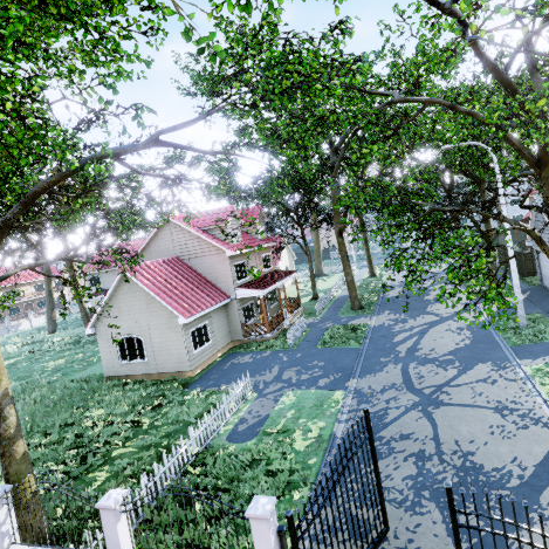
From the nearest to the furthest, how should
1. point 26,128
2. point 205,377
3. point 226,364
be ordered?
point 26,128 < point 205,377 < point 226,364

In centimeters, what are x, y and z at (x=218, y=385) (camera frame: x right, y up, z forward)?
(-275, -546, 1956)

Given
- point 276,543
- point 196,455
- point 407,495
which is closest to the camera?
point 276,543

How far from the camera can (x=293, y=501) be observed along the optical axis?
1081cm

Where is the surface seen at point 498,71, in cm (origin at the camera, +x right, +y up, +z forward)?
(572, 518, 880)

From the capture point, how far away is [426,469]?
35.3 feet

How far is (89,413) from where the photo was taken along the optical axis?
18.8 m

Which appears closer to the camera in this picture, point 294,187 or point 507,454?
point 507,454

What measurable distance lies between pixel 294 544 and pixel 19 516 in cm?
764

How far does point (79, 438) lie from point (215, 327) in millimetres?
9400

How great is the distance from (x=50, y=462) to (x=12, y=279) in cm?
6379

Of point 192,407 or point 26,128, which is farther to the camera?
point 192,407

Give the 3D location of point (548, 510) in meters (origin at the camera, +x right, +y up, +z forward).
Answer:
(6.18, -5.28, 8.63)

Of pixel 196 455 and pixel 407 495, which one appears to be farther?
pixel 196 455

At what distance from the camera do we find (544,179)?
1089 centimetres

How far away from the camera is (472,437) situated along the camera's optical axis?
38.4 ft

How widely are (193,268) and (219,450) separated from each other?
1435cm

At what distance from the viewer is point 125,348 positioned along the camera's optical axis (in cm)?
2292

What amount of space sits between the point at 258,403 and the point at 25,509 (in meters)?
8.49

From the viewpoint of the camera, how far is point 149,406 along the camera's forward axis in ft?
60.3

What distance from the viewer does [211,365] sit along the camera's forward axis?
23.4 metres

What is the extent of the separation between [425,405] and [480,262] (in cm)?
633

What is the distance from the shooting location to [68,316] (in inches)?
2426
